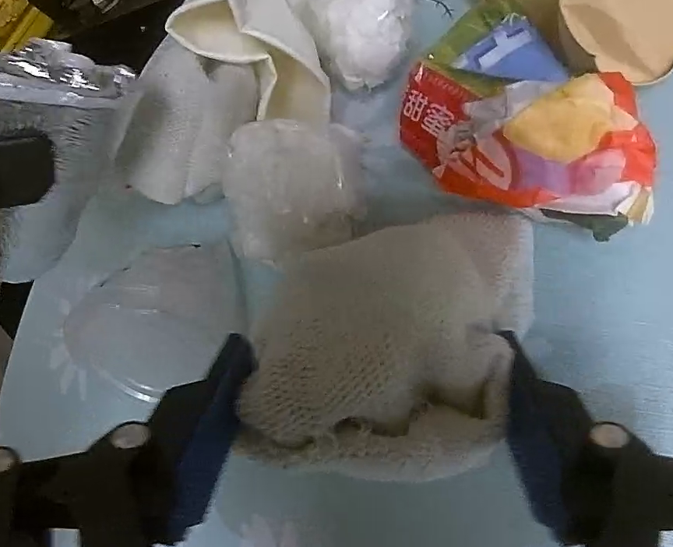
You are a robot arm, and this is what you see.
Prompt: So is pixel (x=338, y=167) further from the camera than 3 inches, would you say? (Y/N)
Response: Y

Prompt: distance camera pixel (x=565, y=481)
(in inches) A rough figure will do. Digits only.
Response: 3

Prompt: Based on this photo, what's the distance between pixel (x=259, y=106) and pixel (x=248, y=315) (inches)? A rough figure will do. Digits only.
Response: 3

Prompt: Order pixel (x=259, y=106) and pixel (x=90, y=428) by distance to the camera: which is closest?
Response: pixel (x=259, y=106)

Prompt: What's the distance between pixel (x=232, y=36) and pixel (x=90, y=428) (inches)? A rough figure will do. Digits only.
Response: 7

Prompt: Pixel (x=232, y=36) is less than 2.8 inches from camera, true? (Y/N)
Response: N

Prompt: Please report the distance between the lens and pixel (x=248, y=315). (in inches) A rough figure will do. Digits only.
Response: 7

